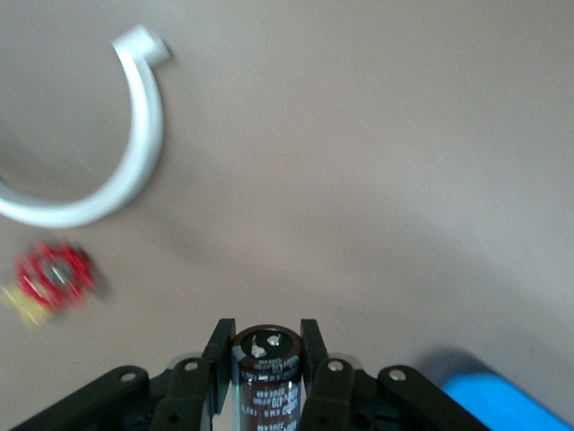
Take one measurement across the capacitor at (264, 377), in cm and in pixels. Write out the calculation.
True span ≈ 2.7 cm
Edges: (232, 377), (300, 377)
Span in pixels = 300 - 232 = 68 px
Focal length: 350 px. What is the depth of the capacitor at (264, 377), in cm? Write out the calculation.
Distance from the camera = focal length × true span / span in pixels = 350 × 2.7 / 68 = 13.9 cm
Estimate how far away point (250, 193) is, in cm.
27.4
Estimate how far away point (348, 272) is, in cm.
28.9
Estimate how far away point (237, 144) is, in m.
0.264
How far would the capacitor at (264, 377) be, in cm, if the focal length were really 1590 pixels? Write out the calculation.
Distance from the camera = focal length × true span / span in pixels = 1590 × 2.7 / 68 = 63.1 cm
